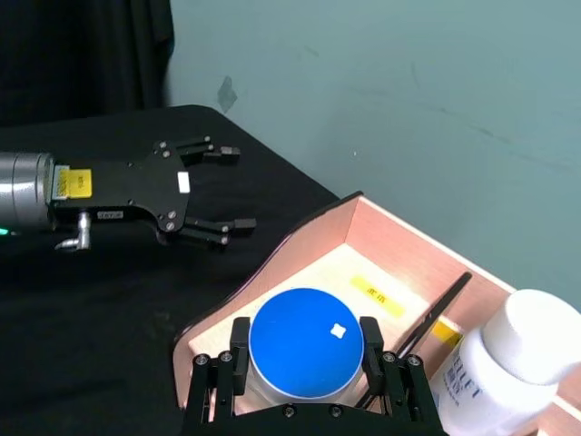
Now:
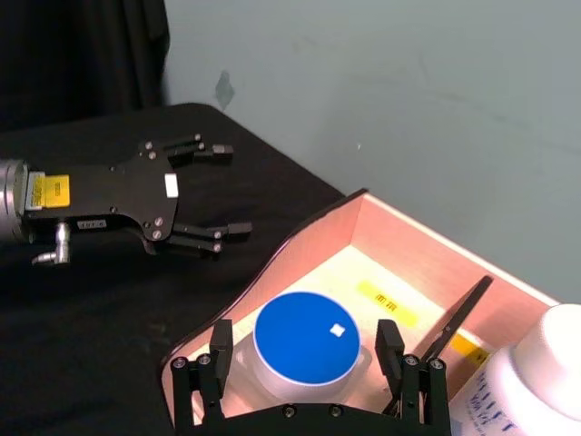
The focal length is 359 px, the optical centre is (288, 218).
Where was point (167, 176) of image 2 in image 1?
[180, 174]
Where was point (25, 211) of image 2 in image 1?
[52, 200]
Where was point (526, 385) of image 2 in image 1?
[493, 358]
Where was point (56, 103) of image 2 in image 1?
[60, 100]
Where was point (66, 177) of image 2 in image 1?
[88, 171]
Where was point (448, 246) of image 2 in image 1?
[434, 245]
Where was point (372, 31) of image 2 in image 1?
[371, 46]
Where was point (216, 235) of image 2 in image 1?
[224, 229]
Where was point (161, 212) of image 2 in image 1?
[174, 205]
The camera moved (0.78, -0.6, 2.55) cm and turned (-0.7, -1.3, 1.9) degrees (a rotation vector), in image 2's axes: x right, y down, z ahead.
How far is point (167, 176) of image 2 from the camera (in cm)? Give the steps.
In image 1: (180, 174)
Lens distortion: small
Corrected for the turn = (180, 174) rotated by (0.7, 1.3, -1.9) degrees = (187, 173)
Shift in x = 187 - 167 = 20 px
Pixels from centre = 187 - 288 = -101 px
Depth = (focal length * move right - pixels from centre * move ahead) / shift = (359 * 0.78 - (-101) * 2.55) / 20 = (280.02 - (-257.55)) / 20 = 537.57 / 20 = 26.9 cm
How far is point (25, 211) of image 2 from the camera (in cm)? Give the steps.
In image 1: (52, 200)
Lens distortion: small
Corrected for the turn = (52, 200) rotated by (0.7, 1.3, -1.9) degrees = (63, 203)
Shift in x = 63 - 25 = 38 px
Pixels from centre = 63 - 288 = -225 px
Depth = (focal length * move right - pixels from centre * move ahead) / shift = (359 * 0.78 - (-225) * 2.55) / 38 = (280.02 - (-573.75)) / 38 = 853.77 / 38 = 22.5 cm
